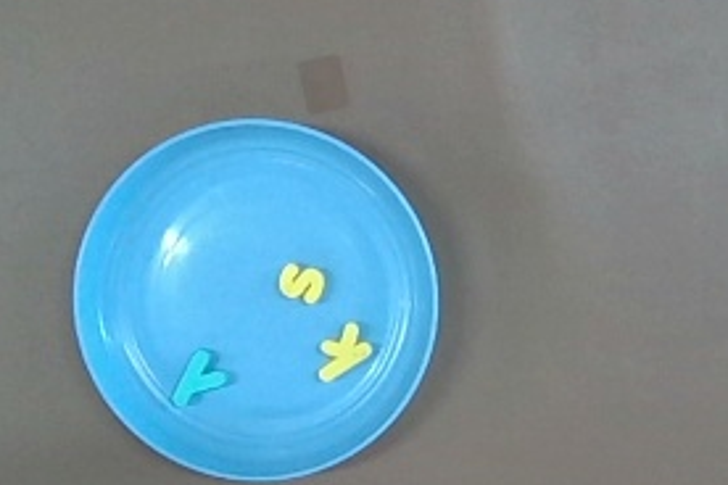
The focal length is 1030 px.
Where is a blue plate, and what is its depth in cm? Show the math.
Position in the image: (212, 230)
Opposite edges: (75, 299), (436, 299)
Apparent span = 436 - 75 = 361 px
Physical span ~ 19.6 cm
Depth = focal length * physical span / apparent span = 1030 * 19.6 / 361 = 55.9 cm
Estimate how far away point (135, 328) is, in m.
0.569
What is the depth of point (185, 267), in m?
0.571
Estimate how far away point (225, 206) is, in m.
0.568
